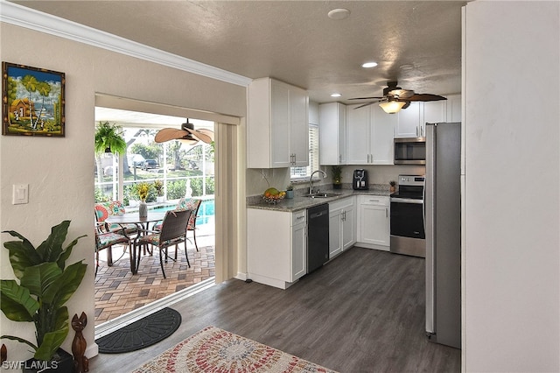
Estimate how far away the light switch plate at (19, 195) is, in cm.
223.6
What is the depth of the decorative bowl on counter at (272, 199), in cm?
437.1
